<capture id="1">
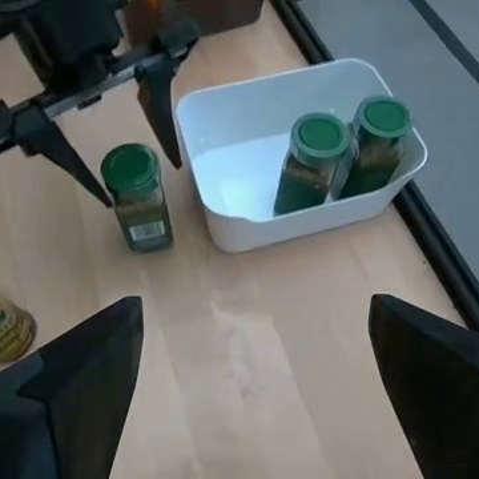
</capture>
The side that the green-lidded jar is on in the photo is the left.
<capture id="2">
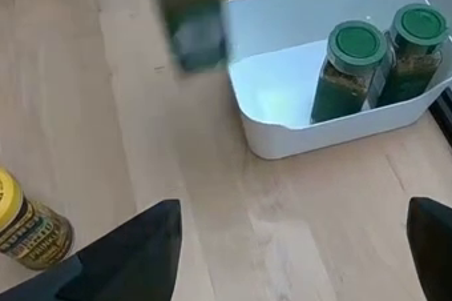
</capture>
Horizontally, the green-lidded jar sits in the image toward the right.
